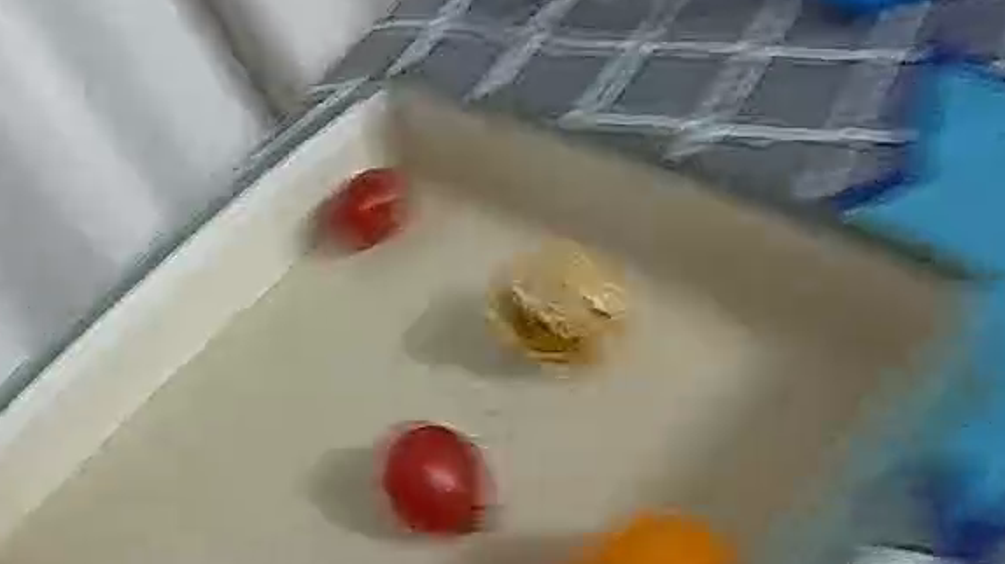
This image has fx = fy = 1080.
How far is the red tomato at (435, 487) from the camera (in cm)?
22.8
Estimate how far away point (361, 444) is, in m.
0.256
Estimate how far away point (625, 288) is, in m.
0.262
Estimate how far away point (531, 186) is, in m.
0.284
